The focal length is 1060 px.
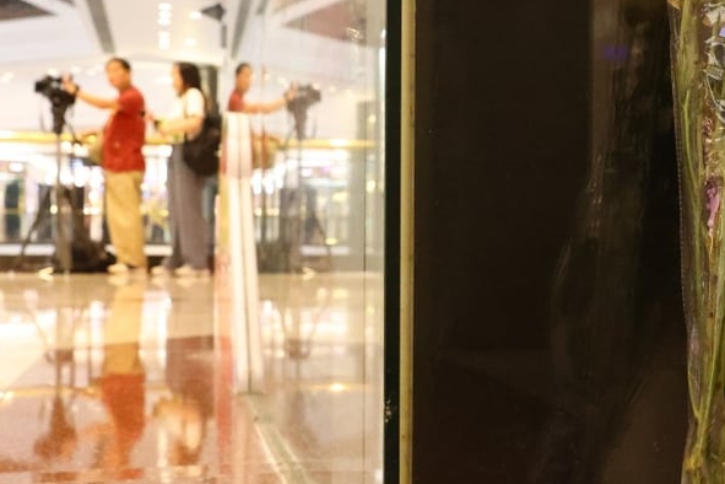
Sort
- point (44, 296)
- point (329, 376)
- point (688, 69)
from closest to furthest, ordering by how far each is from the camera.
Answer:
1. point (688, 69)
2. point (329, 376)
3. point (44, 296)

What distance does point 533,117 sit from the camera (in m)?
1.02

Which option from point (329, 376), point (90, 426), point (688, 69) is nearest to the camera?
point (688, 69)

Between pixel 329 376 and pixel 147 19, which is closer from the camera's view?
pixel 329 376

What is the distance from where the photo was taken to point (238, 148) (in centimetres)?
264

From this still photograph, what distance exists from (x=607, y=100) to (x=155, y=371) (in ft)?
7.00

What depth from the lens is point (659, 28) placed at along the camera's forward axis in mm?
1017

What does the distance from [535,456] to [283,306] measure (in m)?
1.01

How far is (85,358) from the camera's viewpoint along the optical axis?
3193 mm

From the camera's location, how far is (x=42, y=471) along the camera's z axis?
1.81 meters

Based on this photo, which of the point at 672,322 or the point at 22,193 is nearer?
the point at 672,322

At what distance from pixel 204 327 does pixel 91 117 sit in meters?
12.0

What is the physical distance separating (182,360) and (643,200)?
2.33 m

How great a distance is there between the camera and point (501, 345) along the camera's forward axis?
3.38 feet

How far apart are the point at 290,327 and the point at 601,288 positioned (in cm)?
94

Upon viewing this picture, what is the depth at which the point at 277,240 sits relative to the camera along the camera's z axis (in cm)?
219

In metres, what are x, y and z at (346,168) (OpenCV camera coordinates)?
(-0.02, -0.09, 1.32)

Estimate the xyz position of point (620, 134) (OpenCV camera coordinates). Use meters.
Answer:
(0.25, -0.11, 1.03)

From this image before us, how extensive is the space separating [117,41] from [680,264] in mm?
13731

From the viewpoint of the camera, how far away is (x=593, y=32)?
1.02 metres

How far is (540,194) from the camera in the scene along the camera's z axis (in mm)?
1028

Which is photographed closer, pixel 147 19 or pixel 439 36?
pixel 439 36

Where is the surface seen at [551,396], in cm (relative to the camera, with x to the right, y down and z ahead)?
(19, 15, 104)
